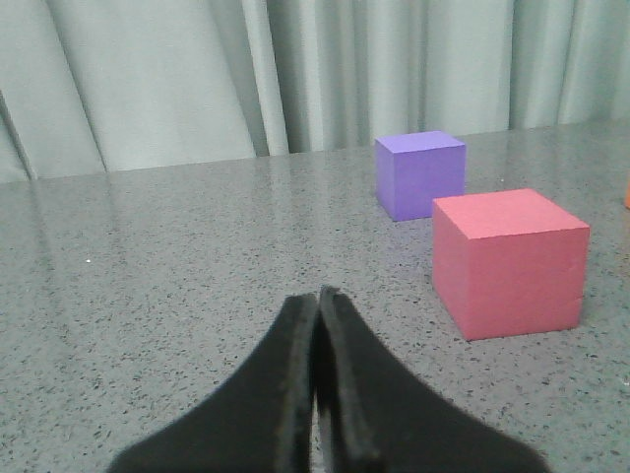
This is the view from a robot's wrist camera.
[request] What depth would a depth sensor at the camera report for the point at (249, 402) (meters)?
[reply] Around 0.069m.
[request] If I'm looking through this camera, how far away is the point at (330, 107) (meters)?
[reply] 0.649m, roughly.
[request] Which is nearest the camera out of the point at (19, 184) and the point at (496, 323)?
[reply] the point at (496, 323)
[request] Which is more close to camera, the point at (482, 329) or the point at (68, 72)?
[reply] It looks like the point at (482, 329) is nearer.
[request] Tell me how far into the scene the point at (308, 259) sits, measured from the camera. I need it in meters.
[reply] Approximately 0.354m.
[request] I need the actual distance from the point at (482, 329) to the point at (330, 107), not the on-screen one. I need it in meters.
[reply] Just about 0.452m.
